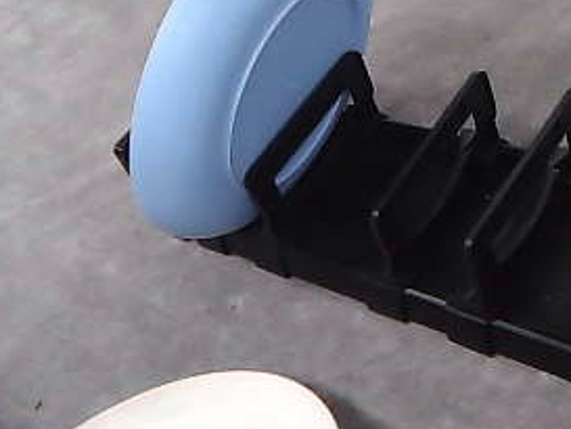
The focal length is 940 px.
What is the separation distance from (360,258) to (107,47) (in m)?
0.384

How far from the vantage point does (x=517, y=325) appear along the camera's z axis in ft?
1.453

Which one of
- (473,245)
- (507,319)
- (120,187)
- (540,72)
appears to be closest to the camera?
(473,245)

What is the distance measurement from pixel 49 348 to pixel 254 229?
0.149 metres

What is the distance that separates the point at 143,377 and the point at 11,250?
0.179m

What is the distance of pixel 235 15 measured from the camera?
0.426 metres

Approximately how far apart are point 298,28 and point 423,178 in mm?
99

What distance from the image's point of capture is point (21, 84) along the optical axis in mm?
807

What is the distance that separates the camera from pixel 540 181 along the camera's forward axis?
458mm

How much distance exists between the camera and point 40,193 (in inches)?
27.13

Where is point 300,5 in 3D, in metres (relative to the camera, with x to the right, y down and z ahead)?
(0.007, -0.103, 0.460)

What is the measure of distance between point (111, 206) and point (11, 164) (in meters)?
0.129

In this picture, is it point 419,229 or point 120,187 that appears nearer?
point 419,229

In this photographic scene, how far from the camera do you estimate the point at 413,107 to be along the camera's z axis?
598 mm

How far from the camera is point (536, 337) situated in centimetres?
42.8

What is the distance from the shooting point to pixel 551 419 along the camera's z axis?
424 millimetres

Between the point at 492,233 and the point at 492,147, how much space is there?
0.102 meters

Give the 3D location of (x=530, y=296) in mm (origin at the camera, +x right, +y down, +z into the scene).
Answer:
(119, 39, 461)

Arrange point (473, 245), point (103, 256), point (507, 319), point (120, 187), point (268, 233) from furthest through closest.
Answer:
point (120, 187) → point (103, 256) → point (268, 233) → point (507, 319) → point (473, 245)

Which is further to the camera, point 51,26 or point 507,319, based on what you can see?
point 51,26

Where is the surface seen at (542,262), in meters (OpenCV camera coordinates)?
(0.128, 0.024, 0.470)

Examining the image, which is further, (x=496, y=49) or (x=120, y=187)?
(x=120, y=187)

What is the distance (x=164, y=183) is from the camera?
1.511 feet
